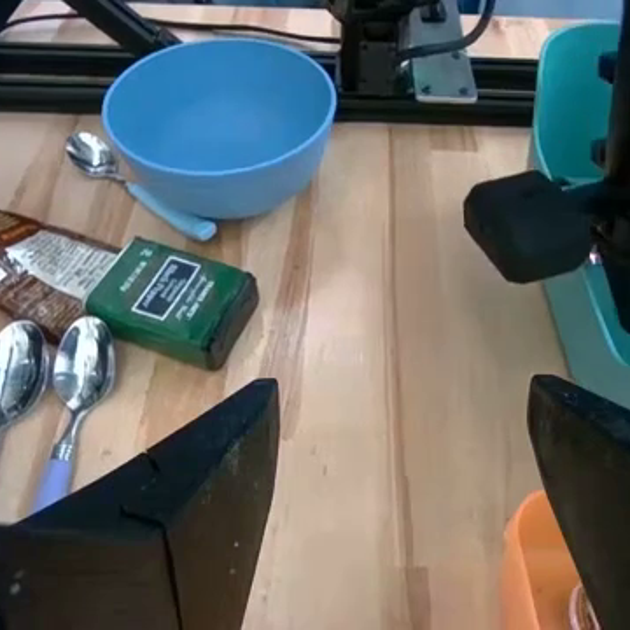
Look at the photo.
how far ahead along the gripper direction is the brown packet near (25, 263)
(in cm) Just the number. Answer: 24.4
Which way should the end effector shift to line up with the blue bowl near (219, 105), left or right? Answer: left
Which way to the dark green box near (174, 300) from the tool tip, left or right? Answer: left
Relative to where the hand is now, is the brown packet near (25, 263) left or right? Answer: left
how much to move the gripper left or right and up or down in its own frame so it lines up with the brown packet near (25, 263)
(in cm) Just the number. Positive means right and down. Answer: -22.1, 4.0
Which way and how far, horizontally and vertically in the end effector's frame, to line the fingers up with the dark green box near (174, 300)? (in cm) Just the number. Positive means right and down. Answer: -11.9, 5.3
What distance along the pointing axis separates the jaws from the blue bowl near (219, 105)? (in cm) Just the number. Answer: 35.8
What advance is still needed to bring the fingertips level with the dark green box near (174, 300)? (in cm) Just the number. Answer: 21.2
